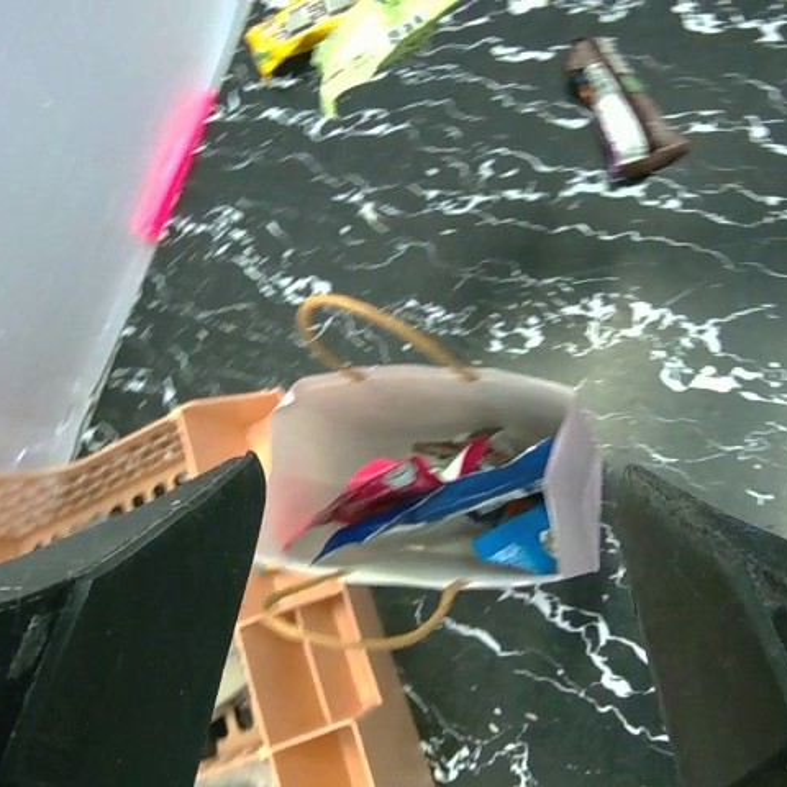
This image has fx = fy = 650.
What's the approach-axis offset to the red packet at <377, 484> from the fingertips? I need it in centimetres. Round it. 9
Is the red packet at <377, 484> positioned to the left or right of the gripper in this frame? left
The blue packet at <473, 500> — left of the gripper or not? No.
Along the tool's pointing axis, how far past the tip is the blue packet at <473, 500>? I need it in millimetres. 83
